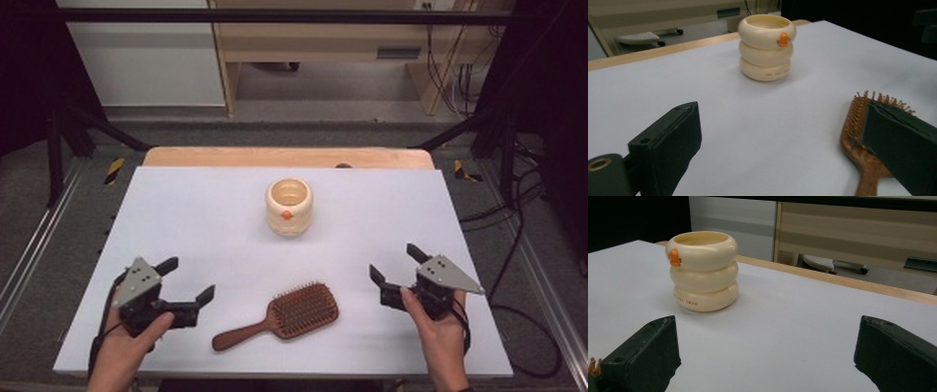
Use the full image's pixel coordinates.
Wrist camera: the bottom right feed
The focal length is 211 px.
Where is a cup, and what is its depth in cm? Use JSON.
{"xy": [702, 270], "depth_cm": 27.7}
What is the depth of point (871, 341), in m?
0.082
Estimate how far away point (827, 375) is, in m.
0.220
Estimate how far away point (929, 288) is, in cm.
149.4
